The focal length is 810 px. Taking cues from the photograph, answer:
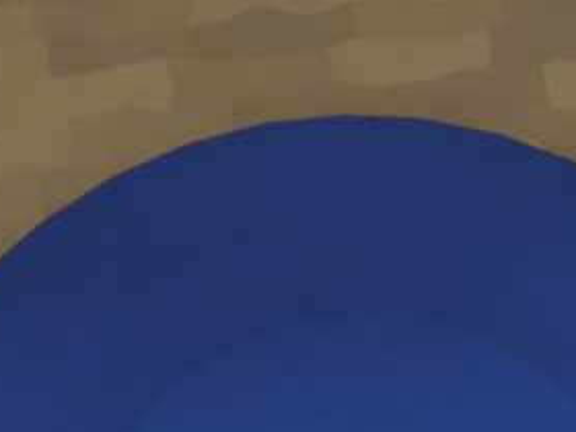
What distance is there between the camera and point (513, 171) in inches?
7.52

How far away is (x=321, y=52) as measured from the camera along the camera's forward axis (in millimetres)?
223

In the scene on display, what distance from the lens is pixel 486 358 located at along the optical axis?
18.3cm

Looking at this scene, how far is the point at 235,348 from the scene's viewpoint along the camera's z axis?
185 millimetres

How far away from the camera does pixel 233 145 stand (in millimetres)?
194

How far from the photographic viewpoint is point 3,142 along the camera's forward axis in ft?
0.697

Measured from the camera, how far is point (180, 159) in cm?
19.2

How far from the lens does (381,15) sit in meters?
0.227
